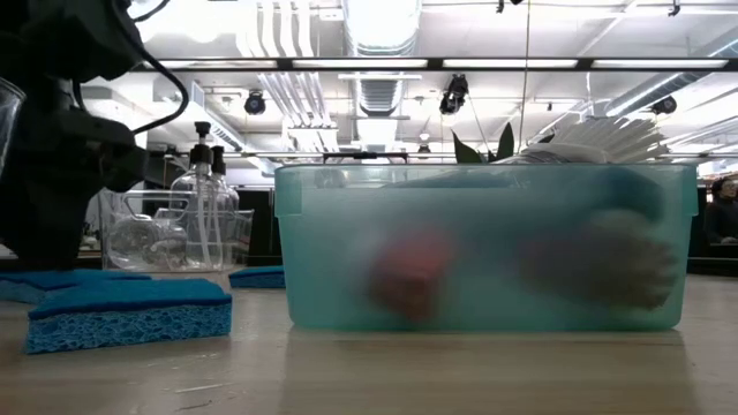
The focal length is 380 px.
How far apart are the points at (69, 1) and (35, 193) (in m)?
0.142
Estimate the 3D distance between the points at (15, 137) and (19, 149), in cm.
1.3
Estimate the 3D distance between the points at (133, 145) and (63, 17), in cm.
10.4
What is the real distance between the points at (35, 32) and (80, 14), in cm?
4.5
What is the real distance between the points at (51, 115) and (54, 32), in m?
0.083
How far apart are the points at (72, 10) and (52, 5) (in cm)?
2.2
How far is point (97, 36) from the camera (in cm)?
28.5
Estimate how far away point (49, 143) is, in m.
0.249
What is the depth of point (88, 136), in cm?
26.1
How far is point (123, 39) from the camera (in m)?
0.308
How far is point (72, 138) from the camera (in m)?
0.252
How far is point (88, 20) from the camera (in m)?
0.281
